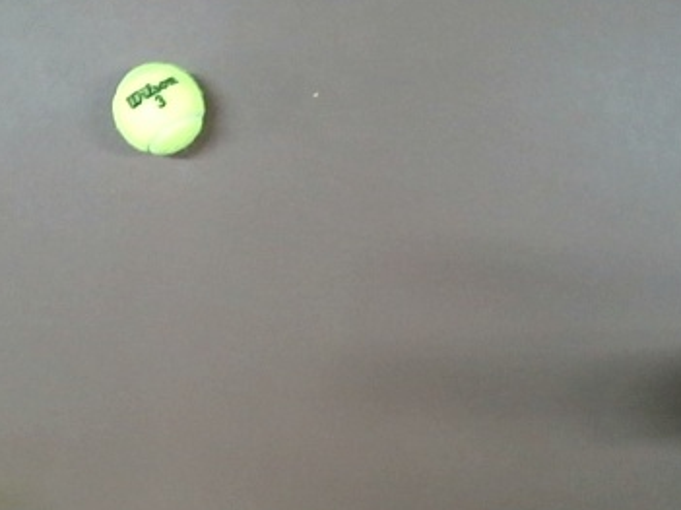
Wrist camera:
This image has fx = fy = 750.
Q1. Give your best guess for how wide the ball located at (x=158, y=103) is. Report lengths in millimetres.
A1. Just about 67 mm.

